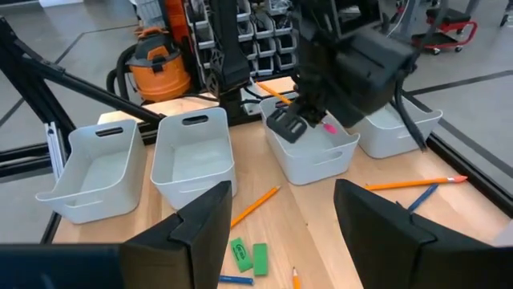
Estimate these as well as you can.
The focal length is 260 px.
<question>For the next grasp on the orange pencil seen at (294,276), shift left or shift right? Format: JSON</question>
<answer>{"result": "right"}</answer>
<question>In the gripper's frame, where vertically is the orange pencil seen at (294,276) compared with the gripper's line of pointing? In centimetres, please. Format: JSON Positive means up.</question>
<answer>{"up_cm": -23.9}</answer>
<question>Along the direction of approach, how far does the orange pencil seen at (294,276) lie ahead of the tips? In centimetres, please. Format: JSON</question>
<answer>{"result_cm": 17.5}</answer>
